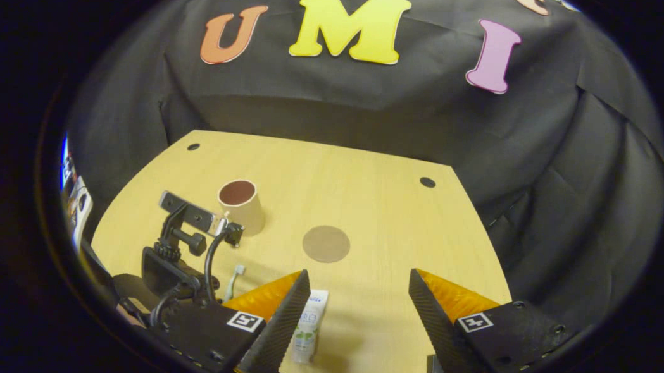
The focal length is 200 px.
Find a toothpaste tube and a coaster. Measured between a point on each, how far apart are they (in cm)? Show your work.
Toothpaste tube: pixel (309, 327), depth ≈ 22.9 cm
Coaster: pixel (326, 243), depth ≈ 38.1 cm
Gap in the image plane ≈ 11.6 cm
Depth gap = 38.1 - 22.9 = 15.2 cm
Total distance = √(gap in the image plane² + depth gap²) = √(11.6² + 15.2²) = 19.1 cm
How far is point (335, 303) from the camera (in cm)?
27.9
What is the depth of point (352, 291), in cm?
30.3
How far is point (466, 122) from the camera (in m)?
0.612
